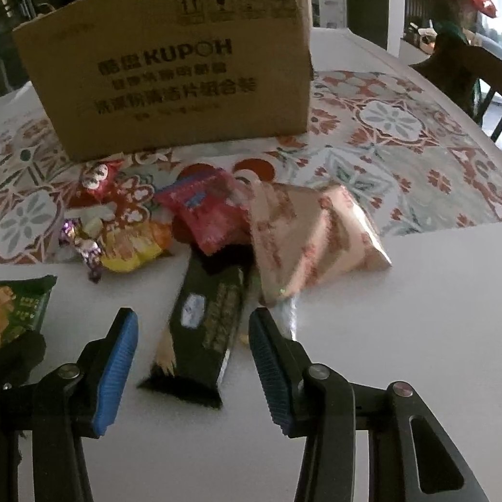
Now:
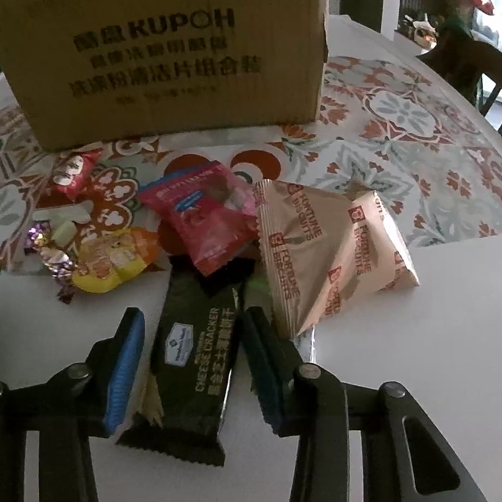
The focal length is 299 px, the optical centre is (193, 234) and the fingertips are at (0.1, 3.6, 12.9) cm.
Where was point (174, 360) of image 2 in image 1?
[188, 323]
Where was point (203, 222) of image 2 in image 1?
[207, 215]
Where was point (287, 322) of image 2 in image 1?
[271, 290]
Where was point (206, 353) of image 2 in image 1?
[214, 318]
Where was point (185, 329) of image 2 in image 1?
[198, 299]
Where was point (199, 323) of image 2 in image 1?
[209, 295]
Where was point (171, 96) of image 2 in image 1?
[180, 113]
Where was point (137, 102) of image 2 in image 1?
[152, 118]
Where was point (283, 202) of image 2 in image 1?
[269, 197]
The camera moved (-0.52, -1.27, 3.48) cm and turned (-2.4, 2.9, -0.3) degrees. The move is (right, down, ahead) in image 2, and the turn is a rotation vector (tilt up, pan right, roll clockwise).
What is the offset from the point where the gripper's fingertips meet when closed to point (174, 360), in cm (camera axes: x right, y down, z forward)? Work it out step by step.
In image 1: (188, 323)
Lens distortion: too large to triangulate
Depth: about 11.0 cm
Right of the camera: about -0.7 cm
Down from the camera: about 5.0 cm
Offset = (right, down, depth) - fingertips = (-0.7, 5.0, 11.0) - (0.1, 3.6, 12.9) = (-0.8, 1.4, -1.9) cm
If I closed now, would that point be between the fingertips? yes
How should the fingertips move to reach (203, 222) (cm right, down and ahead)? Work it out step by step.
In image 1: (207, 215)
Lens distortion: small
With the camera's turn undone = (207, 215) rotated by (2.4, -2.9, 0.3) degrees = (192, 202)
Parallax in y = 202 - 222 = -20 px
Pixels from centre = 202 - 234 = -32 px
Depth = (focal length * move down - pixels from centre * move ahead) / parallax = (299 * (-1.27) - (-32) * 3.48) / (-20) = (-379.73 - (-111.36)) / (-20) = -268.37 / (-20) = 13.4 cm
Right of the camera = (x - centre x) * depth / focal length = (203 - 193) * 13.4 / 299 = 0.4 cm
Down from the camera = (y - centre y) * depth / focal length = (222 - 234) * 13.4 / 299 = -0.5 cm
Offset = (right, down, depth) - fingertips = (0.4, -0.5, 13.4) - (0.1, 3.6, 12.9) = (0.3, -4.1, 0.5) cm
If I closed now, would that point be between the fingertips? no
